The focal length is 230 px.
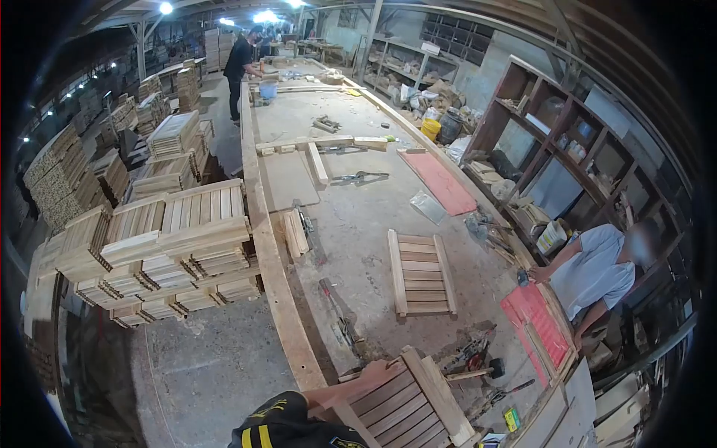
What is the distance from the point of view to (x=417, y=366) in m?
0.594

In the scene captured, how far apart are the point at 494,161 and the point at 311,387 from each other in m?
3.694

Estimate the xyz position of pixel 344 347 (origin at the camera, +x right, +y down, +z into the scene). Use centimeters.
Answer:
(-4.9, 41.5, 74.4)

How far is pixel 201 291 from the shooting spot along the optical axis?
1075 millimetres

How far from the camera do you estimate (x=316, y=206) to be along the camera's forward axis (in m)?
1.136

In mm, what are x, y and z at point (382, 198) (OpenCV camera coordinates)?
(138, -184, 1270)

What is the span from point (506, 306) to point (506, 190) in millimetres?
2174

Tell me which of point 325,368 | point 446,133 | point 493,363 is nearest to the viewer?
point 325,368

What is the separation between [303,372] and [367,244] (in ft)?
2.055

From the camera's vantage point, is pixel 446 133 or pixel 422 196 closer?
pixel 422 196

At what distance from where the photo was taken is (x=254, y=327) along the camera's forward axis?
130.6 centimetres

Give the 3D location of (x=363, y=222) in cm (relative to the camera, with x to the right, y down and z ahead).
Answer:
(2.5, -4.5, 113.4)

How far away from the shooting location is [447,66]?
3773mm

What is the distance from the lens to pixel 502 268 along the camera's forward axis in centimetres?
113.9

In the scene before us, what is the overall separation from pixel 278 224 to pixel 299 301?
0.381 metres

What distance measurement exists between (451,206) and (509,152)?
9.882 ft

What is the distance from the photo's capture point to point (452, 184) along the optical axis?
1503 mm

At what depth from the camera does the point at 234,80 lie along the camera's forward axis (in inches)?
87.74

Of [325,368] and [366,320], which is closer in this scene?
[325,368]

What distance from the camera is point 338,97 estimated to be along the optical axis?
7.139 ft

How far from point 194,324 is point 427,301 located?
4.740 feet

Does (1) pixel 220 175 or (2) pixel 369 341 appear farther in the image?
(1) pixel 220 175

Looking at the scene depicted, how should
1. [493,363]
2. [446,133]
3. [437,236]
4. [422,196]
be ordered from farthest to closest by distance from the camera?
1. [446,133]
2. [422,196]
3. [437,236]
4. [493,363]
